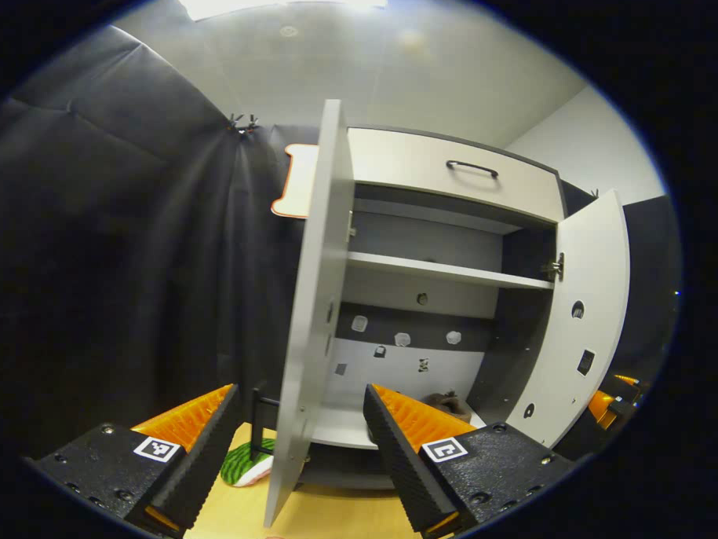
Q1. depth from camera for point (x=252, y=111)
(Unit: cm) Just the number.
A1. 76.3

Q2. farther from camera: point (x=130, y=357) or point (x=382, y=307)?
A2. point (x=382, y=307)

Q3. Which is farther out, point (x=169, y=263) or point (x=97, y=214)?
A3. point (x=169, y=263)

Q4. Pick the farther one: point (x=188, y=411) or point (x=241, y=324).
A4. point (x=241, y=324)

